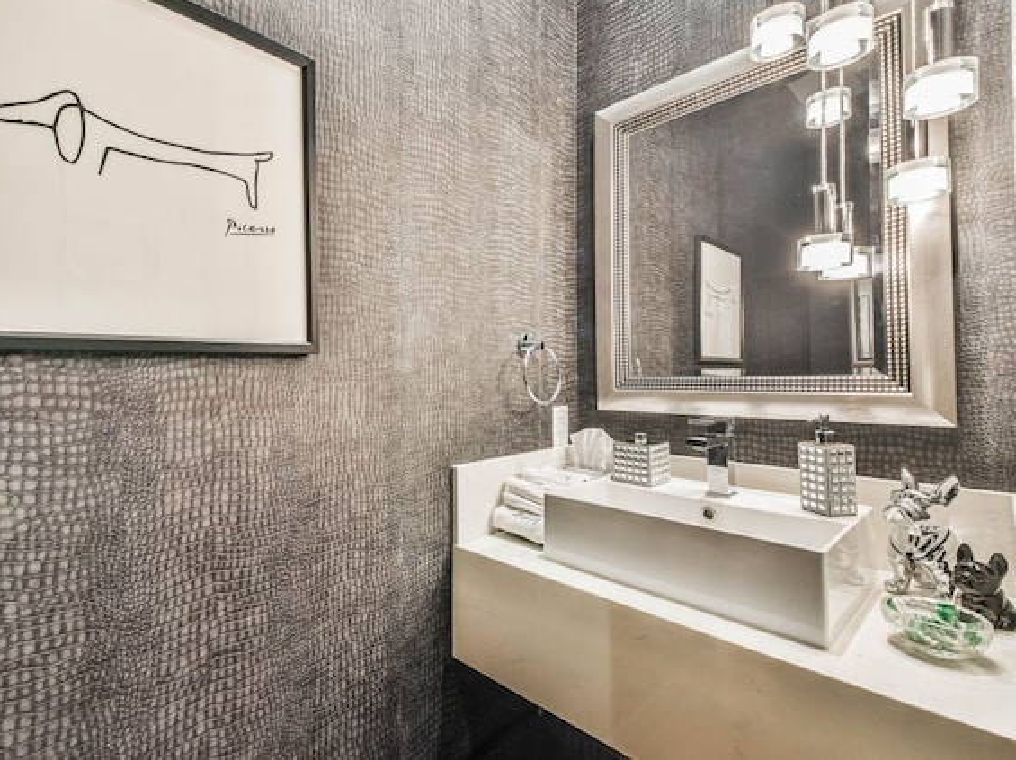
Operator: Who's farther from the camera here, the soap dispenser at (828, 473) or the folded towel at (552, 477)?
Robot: The folded towel.
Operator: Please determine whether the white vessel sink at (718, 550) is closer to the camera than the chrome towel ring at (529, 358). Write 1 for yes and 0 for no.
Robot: 1
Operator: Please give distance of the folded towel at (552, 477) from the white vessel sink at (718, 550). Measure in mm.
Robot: 449 mm.
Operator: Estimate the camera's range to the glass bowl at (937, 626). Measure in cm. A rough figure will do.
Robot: 83 cm.
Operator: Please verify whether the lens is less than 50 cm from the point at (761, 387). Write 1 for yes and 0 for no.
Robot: 0
